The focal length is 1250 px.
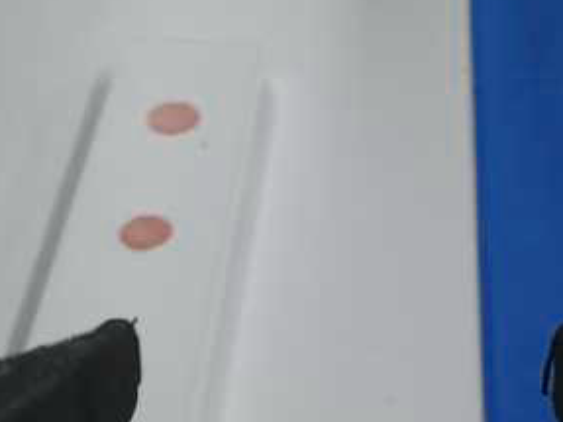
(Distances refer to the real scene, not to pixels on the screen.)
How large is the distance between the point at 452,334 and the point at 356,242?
53 millimetres

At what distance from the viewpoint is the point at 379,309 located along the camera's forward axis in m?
0.41

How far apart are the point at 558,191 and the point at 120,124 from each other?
160mm

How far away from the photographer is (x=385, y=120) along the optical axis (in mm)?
478

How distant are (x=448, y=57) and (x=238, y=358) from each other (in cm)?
17.5

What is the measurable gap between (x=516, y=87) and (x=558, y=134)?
3.2 cm

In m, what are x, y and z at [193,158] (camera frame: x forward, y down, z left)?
(0.441, -0.018, 0.031)

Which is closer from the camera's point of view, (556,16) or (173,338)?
(173,338)

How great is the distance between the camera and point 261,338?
399mm

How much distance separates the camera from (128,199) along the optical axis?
426 millimetres

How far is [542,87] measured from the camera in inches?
19.47

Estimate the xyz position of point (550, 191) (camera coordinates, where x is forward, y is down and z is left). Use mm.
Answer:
(449, -7, -97)

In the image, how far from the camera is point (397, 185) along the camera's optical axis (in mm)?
450

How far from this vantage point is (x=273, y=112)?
48.5 cm

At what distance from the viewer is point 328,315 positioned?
15.95 inches

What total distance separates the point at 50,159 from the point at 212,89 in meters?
0.07

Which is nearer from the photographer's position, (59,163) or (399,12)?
(59,163)

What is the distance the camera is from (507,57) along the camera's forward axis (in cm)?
51.0

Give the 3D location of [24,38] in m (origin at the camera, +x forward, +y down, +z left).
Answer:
(0.533, -0.072, 0.107)

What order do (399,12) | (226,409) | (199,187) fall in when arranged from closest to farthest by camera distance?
1. (226,409)
2. (199,187)
3. (399,12)

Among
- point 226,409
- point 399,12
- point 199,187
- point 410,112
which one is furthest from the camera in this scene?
point 399,12

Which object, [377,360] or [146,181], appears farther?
[146,181]

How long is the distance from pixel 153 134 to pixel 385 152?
85mm
